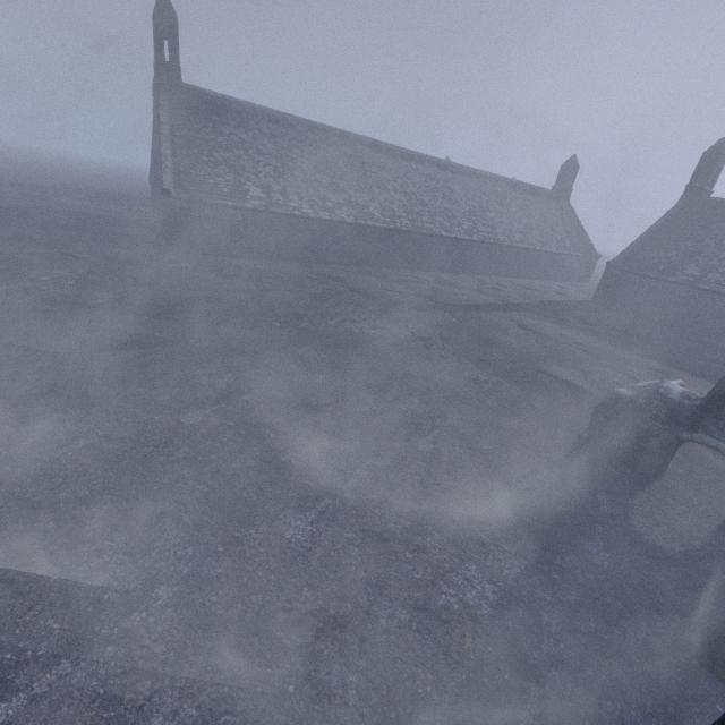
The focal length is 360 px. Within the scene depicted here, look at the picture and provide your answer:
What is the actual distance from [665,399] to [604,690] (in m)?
5.65

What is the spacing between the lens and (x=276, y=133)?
24.9 meters

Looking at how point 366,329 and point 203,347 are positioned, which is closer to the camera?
point 203,347

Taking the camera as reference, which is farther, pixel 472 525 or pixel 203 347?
pixel 203 347

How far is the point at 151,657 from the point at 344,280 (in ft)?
63.5

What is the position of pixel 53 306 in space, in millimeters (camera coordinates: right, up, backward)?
(-9274, 1685, -10891)

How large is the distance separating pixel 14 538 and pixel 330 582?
3.89m

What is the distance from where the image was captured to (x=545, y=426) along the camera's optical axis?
9.21 m

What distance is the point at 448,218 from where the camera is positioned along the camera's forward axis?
30.8 meters

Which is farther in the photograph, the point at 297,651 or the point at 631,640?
the point at 631,640

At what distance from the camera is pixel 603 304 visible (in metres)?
29.6

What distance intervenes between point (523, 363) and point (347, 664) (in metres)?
11.7

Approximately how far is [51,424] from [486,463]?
26.5 ft

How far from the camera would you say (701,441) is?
22.8 ft

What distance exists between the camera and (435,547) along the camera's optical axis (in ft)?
17.4

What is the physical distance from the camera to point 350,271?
79.4 feet

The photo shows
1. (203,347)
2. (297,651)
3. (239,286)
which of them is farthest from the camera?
(239,286)

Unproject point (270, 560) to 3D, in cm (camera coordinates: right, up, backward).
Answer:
(-120, -257, -471)

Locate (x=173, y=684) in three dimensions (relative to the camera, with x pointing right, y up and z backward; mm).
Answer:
(-1778, -3039, -3418)

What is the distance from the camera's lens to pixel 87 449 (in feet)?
19.4

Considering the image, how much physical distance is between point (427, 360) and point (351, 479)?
645cm

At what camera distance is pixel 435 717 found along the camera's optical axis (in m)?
3.52

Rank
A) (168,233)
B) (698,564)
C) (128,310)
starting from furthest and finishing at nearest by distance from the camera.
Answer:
(168,233)
(128,310)
(698,564)
